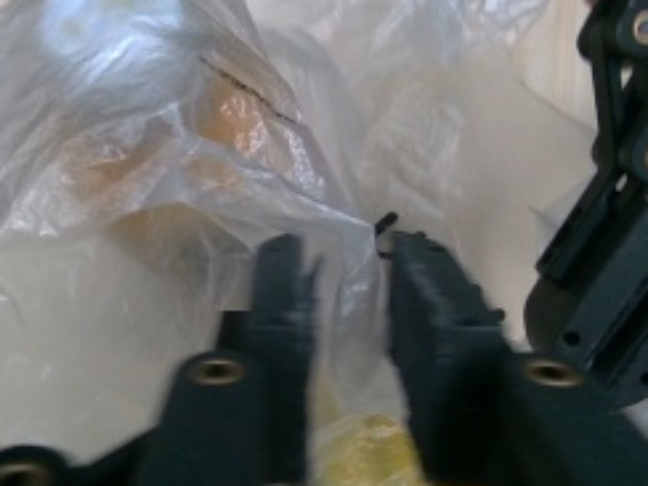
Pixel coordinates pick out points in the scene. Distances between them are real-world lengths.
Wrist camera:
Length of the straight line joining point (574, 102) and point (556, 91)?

11 mm

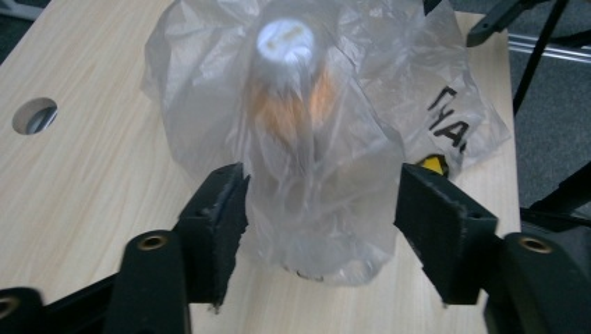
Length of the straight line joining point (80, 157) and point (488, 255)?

369 mm

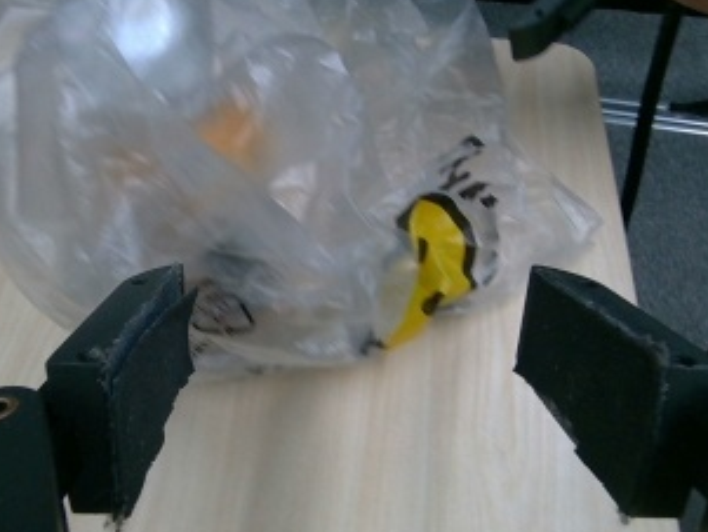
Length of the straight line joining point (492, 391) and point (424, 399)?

33 mm

